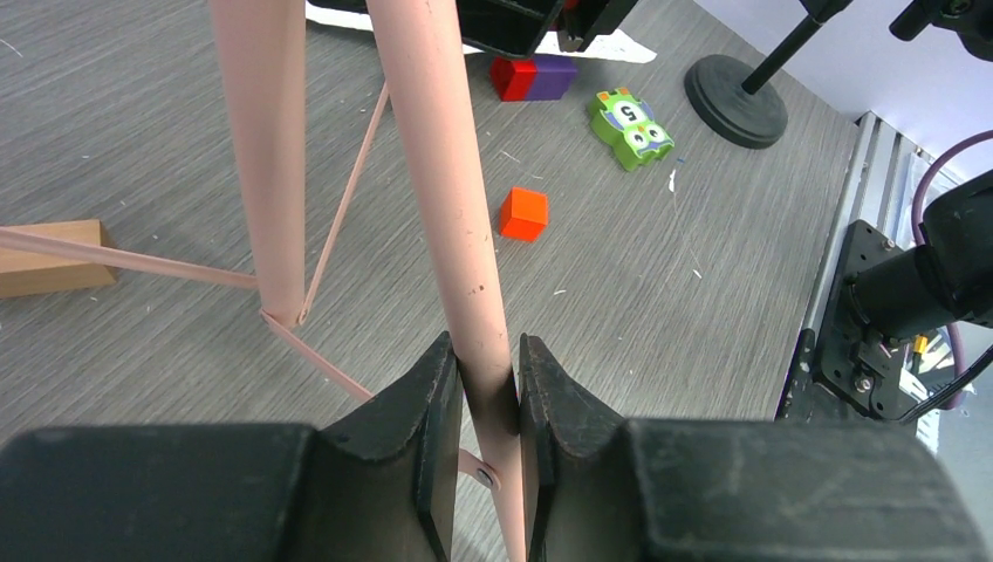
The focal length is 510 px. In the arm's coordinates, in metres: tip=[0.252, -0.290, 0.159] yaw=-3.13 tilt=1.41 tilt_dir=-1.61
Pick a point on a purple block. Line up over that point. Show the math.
Purple block: pixel (556, 69)
Where the gripper would land: (411, 448)
Error right in the picture: about 0.084 m
Error up in the picture: about 0.284 m
Picture right, in the arm's axes = (cos(yaw), sin(yaw)) = (cos(-3.13), sin(-3.13)) = (-1.000, -0.012)
Picture up, in the arm's axes = (-sin(yaw), cos(yaw)) = (0.012, -1.000)
Move = error right * picture right + error up * picture up = 0.084 * (-1.000, -0.012) + 0.284 * (0.012, -1.000) = (-0.081, -0.285) m
New position = tip + move = (0.252, -0.290) + (-0.081, -0.285) = (0.171, -0.575) m
Distance to move = sqrt((-0.081)^2 + (-0.285)^2) = 0.296 m
Already lined up (within 0.02 m)? 0.296 >= 0.02, so no
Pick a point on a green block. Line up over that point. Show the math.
Green block: pixel (625, 128)
Where the gripper would land: (411, 448)
Error right in the picture: about 0.151 m
Error up in the picture: about 0.258 m
Picture right, in the arm's axes = (cos(yaw), sin(yaw)) = (cos(-3.13), sin(-3.13)) = (-1.000, -0.012)
Picture up, in the arm's axes = (-sin(yaw), cos(yaw)) = (0.012, -1.000)
Move = error right * picture right + error up * picture up = 0.151 * (-1.000, -0.012) + 0.258 * (0.012, -1.000) = (-0.148, -0.260) m
New position = tip + move = (0.252, -0.290) + (-0.148, -0.260) = (0.104, -0.550) m
Distance to move = sqrt((-0.148)^2 + (-0.260)^2) = 0.299 m
Already lined up (within 0.02 m)? 0.299 >= 0.02, so no
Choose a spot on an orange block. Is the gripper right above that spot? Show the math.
Orange block: pixel (526, 204)
Where the gripper would land: (411, 448)
Error right in the picture: about 0.059 m
Error up in the picture: about 0.154 m
Picture right, in the arm's axes = (cos(yaw), sin(yaw)) = (cos(-3.13), sin(-3.13)) = (-1.000, -0.012)
Picture up, in the arm's axes = (-sin(yaw), cos(yaw)) = (0.012, -1.000)
Move = error right * picture right + error up * picture up = 0.059 * (-1.000, -0.012) + 0.154 * (0.012, -1.000) = (-0.057, -0.155) m
New position = tip + move = (0.252, -0.290) + (-0.057, -0.155) = (0.195, -0.445) m
Distance to move = sqrt((-0.057)^2 + (-0.155)^2) = 0.165 m
Lined up (within 0.02 m)? 0.165 >= 0.02, so no
